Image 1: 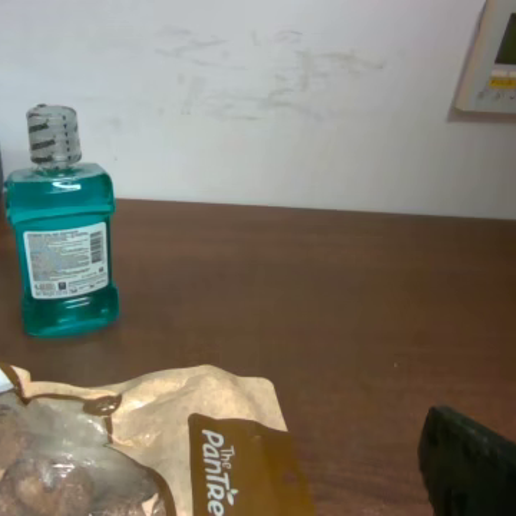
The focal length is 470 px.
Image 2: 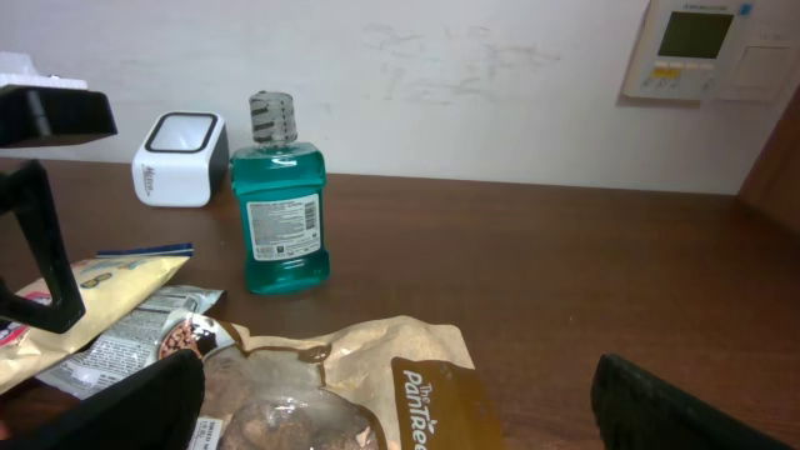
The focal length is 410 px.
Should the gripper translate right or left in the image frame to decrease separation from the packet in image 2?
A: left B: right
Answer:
A
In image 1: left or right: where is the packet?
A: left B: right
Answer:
A
